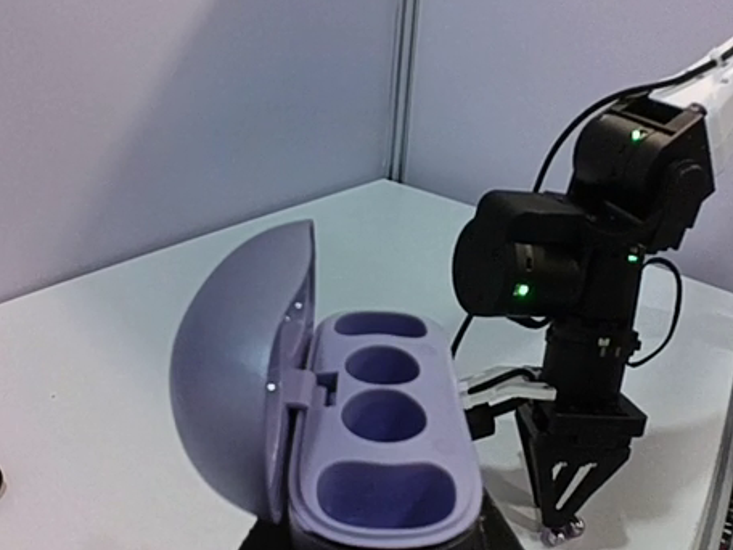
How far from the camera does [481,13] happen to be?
2.874 ft

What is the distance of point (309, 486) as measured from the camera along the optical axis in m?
0.069

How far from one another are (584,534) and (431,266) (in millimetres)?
439

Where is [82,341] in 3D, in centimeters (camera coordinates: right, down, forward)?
(-29.3, 7.4, 51.5)

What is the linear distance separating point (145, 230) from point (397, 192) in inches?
18.66

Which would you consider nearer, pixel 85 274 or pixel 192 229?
pixel 85 274

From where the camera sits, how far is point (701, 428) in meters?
0.447

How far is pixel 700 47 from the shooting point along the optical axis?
0.668m

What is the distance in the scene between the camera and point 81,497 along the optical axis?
0.346 metres

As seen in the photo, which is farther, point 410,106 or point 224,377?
point 410,106

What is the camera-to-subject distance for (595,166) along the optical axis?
0.309 m

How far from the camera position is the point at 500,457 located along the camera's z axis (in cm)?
42.4

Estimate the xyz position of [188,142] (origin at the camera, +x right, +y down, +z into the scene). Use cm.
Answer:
(-24.4, -17.8, 70.6)

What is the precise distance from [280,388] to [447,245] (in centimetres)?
72.9

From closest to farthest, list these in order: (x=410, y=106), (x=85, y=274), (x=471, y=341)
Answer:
(x=471, y=341) → (x=85, y=274) → (x=410, y=106)

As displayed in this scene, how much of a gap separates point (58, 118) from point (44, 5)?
0.431ft

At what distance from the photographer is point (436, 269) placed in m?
0.727

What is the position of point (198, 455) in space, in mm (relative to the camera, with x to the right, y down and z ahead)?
(-26, 29, 80)

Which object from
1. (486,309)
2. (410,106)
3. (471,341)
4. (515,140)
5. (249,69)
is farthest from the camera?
(410,106)

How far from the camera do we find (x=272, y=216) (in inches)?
33.61

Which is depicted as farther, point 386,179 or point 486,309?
point 386,179

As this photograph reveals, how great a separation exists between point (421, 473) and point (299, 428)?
0.066 feet

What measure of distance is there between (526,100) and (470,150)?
151 millimetres
